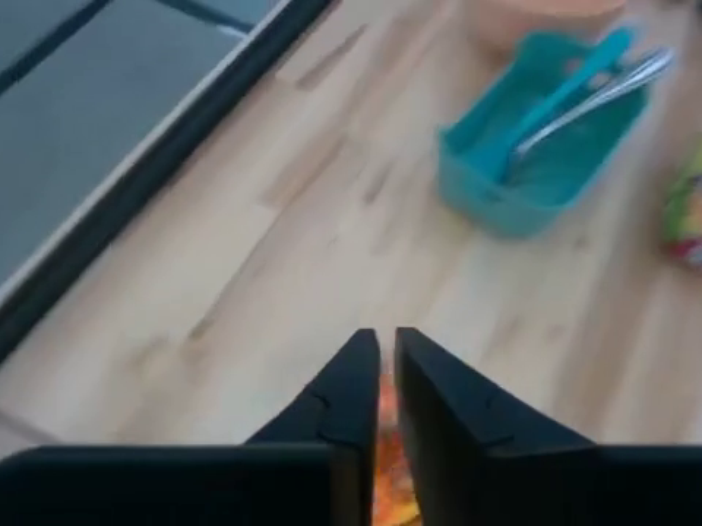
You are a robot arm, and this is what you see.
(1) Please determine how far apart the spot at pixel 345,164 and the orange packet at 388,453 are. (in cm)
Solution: 22.0 centimetres
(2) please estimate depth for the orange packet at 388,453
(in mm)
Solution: 277 millimetres
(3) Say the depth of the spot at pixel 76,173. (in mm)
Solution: 1477 millimetres
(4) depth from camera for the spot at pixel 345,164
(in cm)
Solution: 38.2 centimetres
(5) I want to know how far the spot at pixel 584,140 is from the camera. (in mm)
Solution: 367 millimetres
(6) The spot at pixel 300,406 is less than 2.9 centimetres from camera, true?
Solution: No
